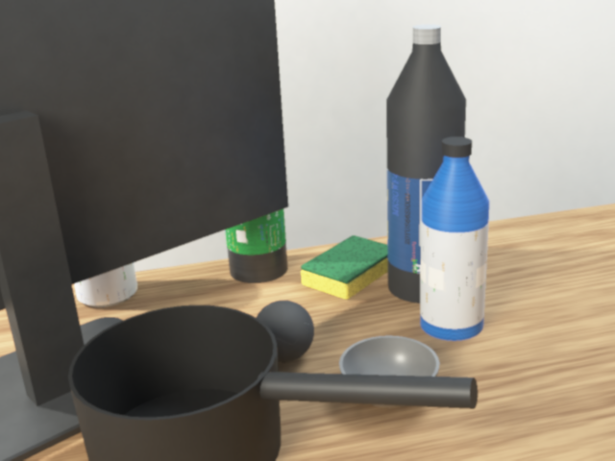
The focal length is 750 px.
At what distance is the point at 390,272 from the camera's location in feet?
2.930

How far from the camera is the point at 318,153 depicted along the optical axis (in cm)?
131.0

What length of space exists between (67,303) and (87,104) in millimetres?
186

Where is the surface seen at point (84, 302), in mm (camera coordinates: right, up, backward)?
(-267, -86, -908)

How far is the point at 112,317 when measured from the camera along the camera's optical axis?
0.866 m

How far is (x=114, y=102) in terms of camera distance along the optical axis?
2.337 ft

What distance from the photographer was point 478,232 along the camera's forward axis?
0.753 m

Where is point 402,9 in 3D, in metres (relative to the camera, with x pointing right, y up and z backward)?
(0.158, 0.369, -1.244)

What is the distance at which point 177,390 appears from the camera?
2.415 ft

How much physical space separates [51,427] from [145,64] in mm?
347

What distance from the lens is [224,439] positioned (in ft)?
1.893

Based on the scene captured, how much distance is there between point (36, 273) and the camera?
681 millimetres

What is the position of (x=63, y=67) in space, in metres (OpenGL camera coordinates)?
(-0.215, 0.144, -0.672)

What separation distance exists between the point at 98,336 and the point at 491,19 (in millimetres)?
919

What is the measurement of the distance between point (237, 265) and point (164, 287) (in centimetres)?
9.6

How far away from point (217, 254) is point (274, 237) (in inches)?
16.92

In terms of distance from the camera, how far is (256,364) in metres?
0.696

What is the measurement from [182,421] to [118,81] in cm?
33.0
